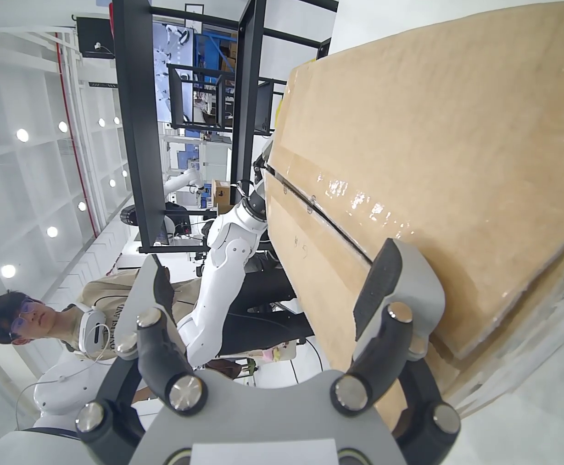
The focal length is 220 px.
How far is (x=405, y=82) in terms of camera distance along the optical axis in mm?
105

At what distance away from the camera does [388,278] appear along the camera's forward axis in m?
0.083

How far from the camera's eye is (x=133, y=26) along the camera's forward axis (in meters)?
0.549

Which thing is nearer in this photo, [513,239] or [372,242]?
[513,239]

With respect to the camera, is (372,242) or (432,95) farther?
(372,242)

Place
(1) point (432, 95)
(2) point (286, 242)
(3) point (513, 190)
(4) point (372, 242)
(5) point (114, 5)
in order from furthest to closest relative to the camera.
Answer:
(5) point (114, 5) > (2) point (286, 242) > (4) point (372, 242) > (1) point (432, 95) > (3) point (513, 190)

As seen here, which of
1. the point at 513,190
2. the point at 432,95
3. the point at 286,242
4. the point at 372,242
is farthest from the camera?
the point at 286,242

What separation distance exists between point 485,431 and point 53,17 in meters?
4.396

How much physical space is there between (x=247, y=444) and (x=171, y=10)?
108.3 centimetres

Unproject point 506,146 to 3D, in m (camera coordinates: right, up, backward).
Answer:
(0.073, 0.028, -0.068)

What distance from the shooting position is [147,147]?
699mm

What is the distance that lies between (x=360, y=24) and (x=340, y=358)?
0.525m

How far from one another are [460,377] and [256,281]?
81.4cm

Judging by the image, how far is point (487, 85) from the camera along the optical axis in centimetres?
7.2

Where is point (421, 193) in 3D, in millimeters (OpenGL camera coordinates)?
(62, 17, -100)

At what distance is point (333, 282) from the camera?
0.565ft

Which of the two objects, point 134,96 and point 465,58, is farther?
point 134,96

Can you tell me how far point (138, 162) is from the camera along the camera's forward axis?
0.628 metres

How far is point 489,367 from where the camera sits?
8.2cm

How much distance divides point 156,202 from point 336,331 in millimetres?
830

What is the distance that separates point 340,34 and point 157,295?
0.584 metres

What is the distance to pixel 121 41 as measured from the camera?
500mm

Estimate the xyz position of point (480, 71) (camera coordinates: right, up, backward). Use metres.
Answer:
(0.071, 0.057, -0.073)
